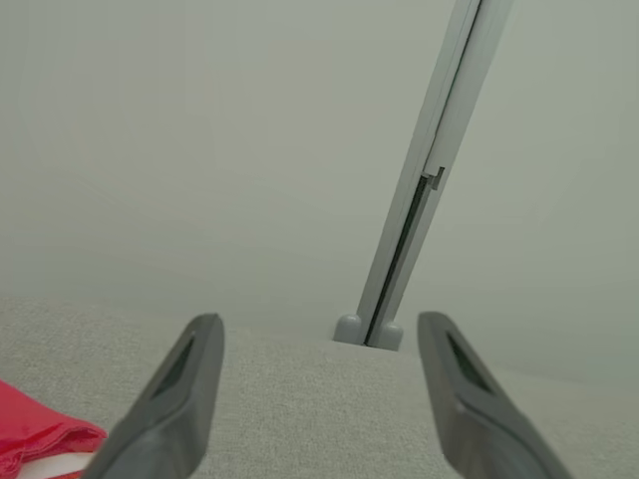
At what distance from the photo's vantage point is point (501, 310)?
0.81m

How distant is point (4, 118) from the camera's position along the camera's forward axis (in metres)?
0.65

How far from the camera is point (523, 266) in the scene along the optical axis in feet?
2.57

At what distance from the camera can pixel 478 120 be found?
0.70m

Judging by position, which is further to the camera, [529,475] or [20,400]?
[20,400]

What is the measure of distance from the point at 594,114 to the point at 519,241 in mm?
207

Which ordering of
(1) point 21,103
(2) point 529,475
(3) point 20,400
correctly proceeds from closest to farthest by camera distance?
(2) point 529,475, (3) point 20,400, (1) point 21,103

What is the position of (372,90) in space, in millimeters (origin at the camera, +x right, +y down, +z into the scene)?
(72, -197, 671)

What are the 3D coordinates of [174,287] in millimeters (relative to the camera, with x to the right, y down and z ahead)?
(-217, 73, 752)

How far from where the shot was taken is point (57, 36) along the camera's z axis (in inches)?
24.33

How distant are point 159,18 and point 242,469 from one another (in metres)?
0.55

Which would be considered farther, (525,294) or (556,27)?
(525,294)

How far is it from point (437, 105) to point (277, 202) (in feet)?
0.84

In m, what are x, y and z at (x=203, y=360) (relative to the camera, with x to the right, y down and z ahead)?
(-0.021, 0.022, 0.089)

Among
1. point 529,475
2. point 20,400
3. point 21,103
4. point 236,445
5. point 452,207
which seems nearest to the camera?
point 529,475

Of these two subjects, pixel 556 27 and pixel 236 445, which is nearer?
pixel 236 445

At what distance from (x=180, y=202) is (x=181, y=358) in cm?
64.1

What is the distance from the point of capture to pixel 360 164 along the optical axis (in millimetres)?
706

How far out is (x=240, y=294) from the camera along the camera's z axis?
76.6 cm

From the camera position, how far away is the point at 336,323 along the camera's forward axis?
80.0 centimetres

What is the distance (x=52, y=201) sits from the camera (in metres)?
0.69

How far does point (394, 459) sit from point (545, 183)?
564 millimetres

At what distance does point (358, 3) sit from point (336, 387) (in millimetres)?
479
